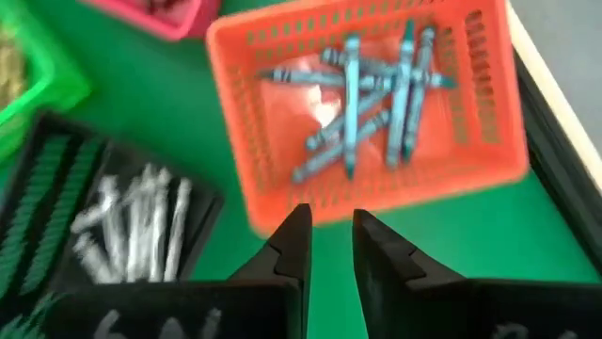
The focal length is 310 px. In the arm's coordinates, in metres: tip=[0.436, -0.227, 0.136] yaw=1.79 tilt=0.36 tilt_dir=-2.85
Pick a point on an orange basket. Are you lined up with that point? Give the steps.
Orange basket: at (371, 104)
Spot straight below the gripper: (326, 203)
Offset right in the picture ~ 0.031 m
Offset up in the picture ~ 0.064 m
Picture right, in the arm's axes = (cos(yaw), sin(yaw)) = (cos(1.79), sin(1.79)) = (-0.217, 0.976)
Picture up, in the arm's axes = (-sin(yaw), cos(yaw)) = (-0.976, -0.217)
Move = offset right * picture right + offset up * picture up = 0.031 * (-0.217, 0.976) + 0.064 * (-0.976, -0.217) = (-0.069, 0.016) m
New position = tip + move = (0.436, -0.227) + (-0.069, 0.016) = (0.367, -0.211) m
Distance to move = sqrt((-0.069)**2 + 0.016**2) = 0.071 m
Lined up (within 0.02 m)? 0.071 >= 0.02, so no
